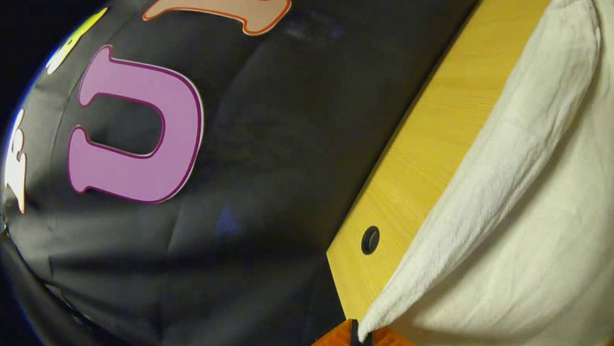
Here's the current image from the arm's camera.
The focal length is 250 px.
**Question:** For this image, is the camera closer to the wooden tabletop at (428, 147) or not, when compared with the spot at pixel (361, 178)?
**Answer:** Yes.

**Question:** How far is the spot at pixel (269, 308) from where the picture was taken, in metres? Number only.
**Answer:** 0.562

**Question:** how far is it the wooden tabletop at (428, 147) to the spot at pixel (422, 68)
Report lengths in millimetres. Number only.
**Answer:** 248

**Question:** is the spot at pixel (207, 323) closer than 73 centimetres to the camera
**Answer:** Yes.

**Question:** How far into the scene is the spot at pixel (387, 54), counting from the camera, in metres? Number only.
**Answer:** 0.459

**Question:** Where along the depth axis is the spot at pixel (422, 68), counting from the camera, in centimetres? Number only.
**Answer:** 48.3

